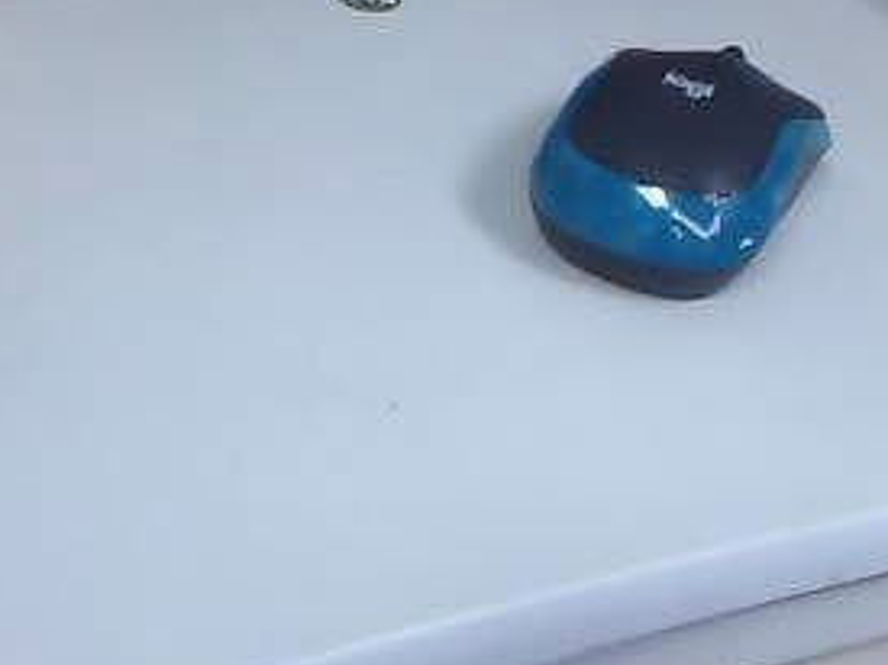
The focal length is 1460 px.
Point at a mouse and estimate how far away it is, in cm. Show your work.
Position in the image: (676, 153)
Edge pixels: (568, 97), (770, 231)
Apparent size = sqrt((770 - 568)^2 + (231 - 97)^2) = 242 px
Physical size: about 5.4 cm
Distance = focal length * physical size / apparent size = 1460 * 5.4 / 242 = 32.6 cm
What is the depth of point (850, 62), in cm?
44.3
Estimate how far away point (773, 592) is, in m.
0.27
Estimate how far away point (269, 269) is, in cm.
30.5
